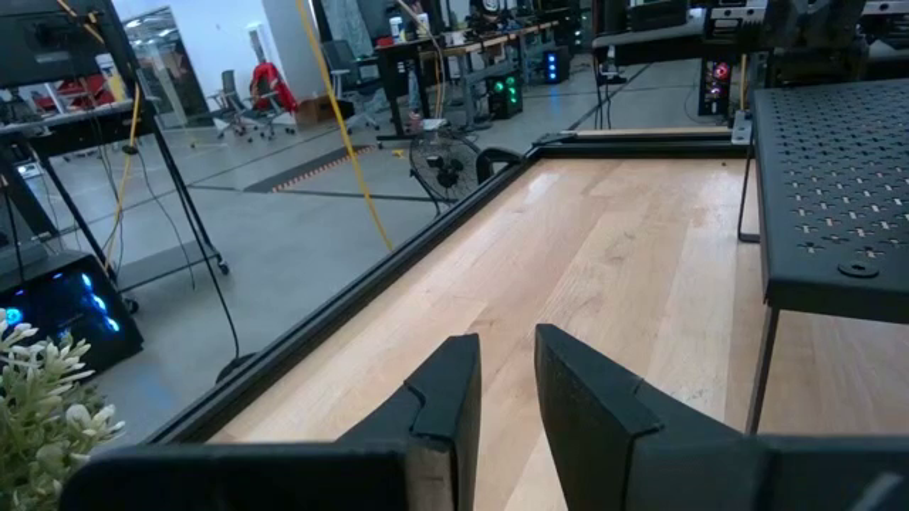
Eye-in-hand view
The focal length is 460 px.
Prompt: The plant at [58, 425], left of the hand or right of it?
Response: Looks like left.

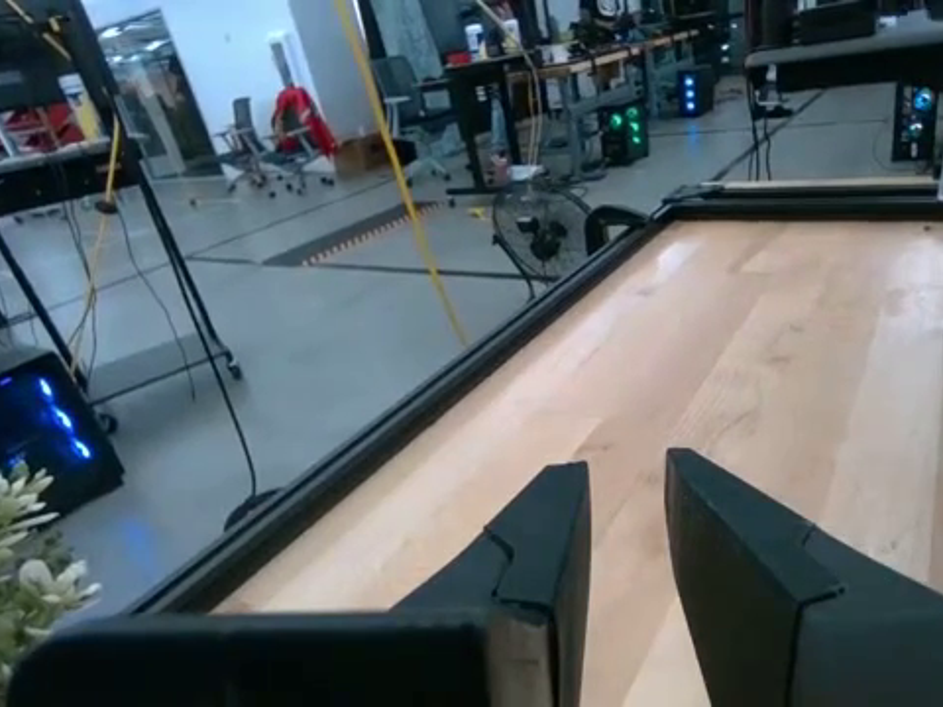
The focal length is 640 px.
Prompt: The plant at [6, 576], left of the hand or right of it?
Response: Looks like left.

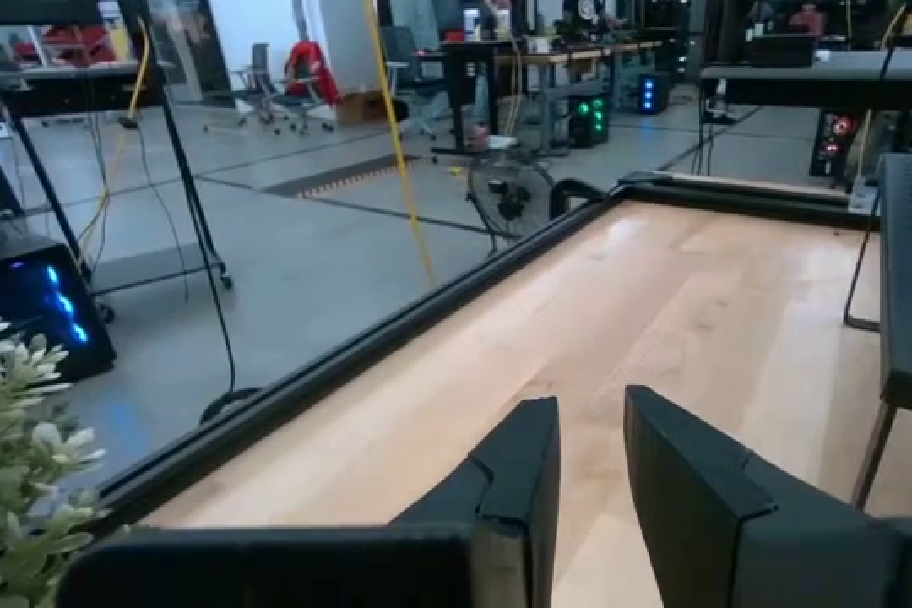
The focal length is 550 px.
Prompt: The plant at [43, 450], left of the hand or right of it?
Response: Looks like left.

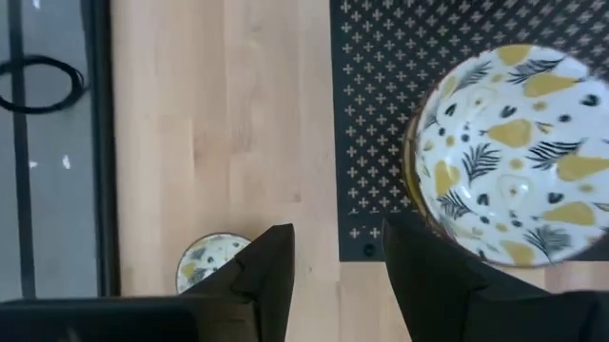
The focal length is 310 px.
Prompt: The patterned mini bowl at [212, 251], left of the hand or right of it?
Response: Looks like left.

